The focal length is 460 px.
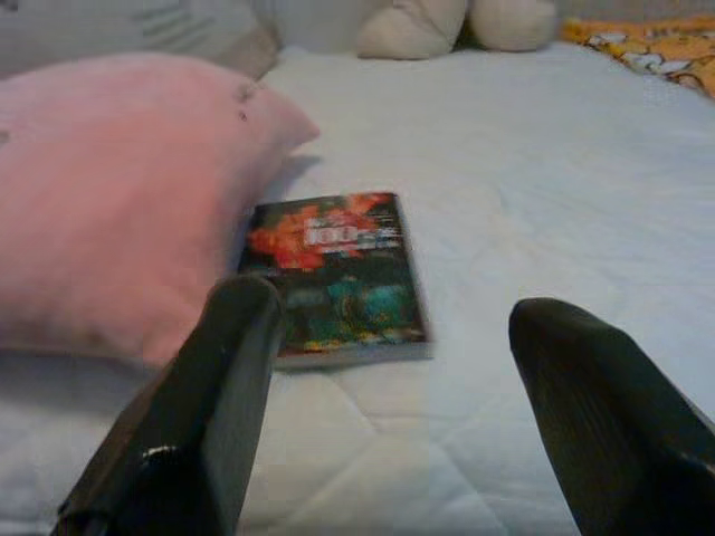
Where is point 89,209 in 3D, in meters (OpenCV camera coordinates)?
(-0.153, -0.035, 0.258)

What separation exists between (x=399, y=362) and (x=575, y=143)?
0.46 meters

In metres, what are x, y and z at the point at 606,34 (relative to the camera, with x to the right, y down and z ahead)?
(0.638, -0.617, 1.183)

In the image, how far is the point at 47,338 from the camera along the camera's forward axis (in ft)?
0.80

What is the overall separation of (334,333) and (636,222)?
1.046ft

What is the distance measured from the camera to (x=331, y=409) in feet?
0.91

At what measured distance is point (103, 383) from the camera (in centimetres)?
29.4

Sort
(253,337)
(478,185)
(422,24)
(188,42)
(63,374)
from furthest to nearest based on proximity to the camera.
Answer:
(422,24) → (188,42) → (478,185) → (63,374) → (253,337)

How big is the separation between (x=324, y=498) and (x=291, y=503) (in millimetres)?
19

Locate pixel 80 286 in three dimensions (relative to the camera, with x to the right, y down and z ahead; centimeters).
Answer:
(-14.9, 0.8, 24.2)

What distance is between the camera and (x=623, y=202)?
465 millimetres

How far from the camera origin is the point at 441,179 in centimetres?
52.7

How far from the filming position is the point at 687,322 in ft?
1.06

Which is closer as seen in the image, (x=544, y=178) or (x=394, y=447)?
(x=394, y=447)

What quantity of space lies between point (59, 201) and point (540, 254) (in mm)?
353

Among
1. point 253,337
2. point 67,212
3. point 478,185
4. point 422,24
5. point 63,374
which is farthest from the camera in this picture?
point 422,24

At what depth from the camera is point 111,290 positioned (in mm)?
246

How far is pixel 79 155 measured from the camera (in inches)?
10.83

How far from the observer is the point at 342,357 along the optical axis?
297 mm

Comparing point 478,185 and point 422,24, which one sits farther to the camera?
point 422,24

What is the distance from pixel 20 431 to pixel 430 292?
28.3 cm

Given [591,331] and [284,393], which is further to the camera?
[284,393]

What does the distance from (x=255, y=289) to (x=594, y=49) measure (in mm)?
1274
